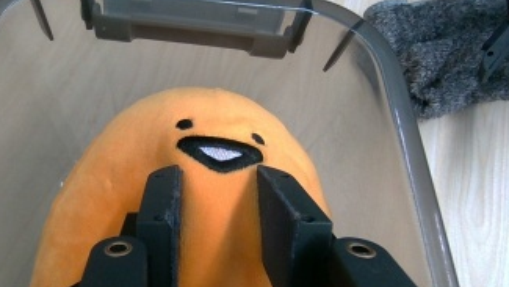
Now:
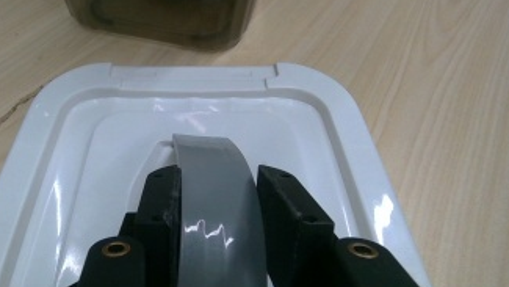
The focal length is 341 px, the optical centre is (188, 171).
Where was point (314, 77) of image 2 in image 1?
out of view
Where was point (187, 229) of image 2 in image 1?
moved
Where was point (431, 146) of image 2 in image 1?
out of view
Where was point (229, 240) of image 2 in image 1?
moved
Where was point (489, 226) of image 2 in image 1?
out of view
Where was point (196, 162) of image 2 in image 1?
moved
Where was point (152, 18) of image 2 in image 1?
out of view
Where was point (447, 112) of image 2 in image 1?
out of view
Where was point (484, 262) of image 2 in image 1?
out of view
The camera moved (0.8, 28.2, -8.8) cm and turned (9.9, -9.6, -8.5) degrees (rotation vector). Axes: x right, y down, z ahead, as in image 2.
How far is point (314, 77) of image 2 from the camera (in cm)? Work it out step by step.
In image 1: out of view, so can't triangulate
Estimated depth: about 19.9 cm
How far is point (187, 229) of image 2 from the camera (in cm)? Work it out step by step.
In image 1: it moved, so can't triangulate
Estimated depth: about 8.6 cm
